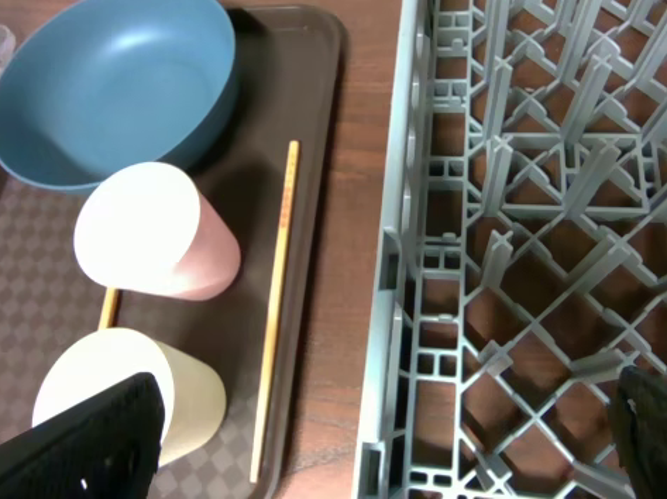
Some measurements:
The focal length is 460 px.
Is the brown serving tray at [26, 307] on the left-hand side of the gripper? Answer yes or no.
Answer: Yes.
Which way along the left-right axis of the frame is the hand from the small light-blue bowl at [114, 99]?
Answer: Right.
Which vertical direction in the image takes the gripper toward the small light-blue bowl at [114, 99], down or up?
Answer: Up.
Considering only the image's vertical axis, to reach the brown serving tray at [26, 307], which way does the small light-blue bowl at [114, 99] need to move?
Answer: Down.
